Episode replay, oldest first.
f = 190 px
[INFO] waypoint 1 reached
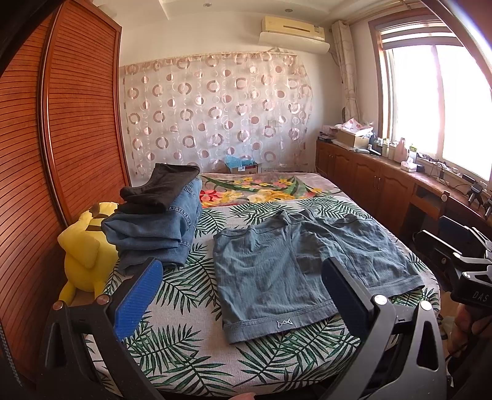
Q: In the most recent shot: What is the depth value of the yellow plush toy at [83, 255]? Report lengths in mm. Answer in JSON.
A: {"result_mm": 419}
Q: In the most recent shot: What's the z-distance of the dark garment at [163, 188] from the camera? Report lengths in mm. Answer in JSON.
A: {"result_mm": 334}
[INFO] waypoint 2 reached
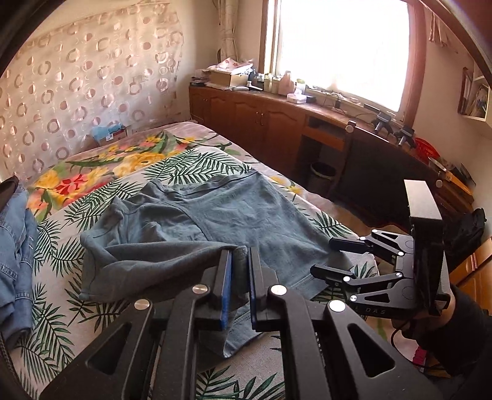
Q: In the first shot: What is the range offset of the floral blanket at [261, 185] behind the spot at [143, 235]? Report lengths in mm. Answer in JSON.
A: {"result_mm": 1122}
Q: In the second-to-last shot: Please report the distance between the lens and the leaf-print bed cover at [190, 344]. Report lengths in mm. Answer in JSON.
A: {"result_mm": 200}
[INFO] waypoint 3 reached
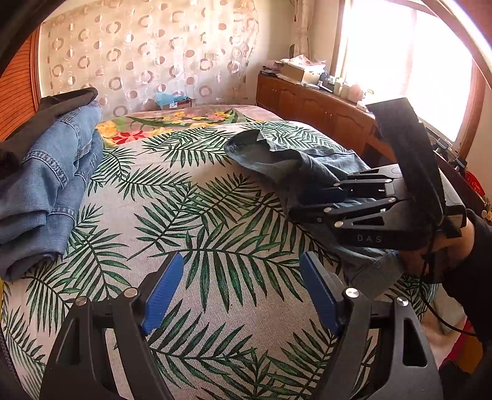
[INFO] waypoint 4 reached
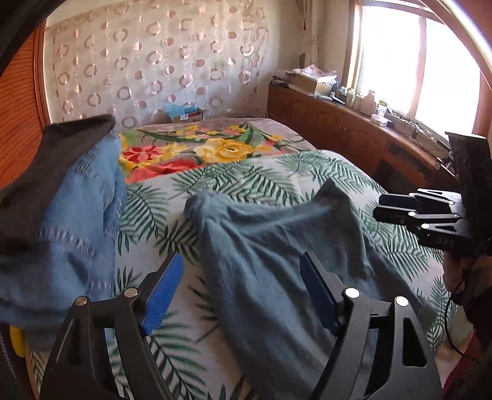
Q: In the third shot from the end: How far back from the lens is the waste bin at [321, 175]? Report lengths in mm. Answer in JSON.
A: {"result_mm": 1253}
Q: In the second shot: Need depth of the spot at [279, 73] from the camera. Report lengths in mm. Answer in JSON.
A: {"result_mm": 1555}
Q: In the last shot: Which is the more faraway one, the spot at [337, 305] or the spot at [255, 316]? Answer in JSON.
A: {"result": "spot at [255, 316]"}
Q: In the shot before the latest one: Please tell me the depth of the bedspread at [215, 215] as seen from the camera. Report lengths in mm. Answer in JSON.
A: {"result_mm": 202}
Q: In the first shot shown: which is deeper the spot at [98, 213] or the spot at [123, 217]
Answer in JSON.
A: {"result": "spot at [98, 213]"}
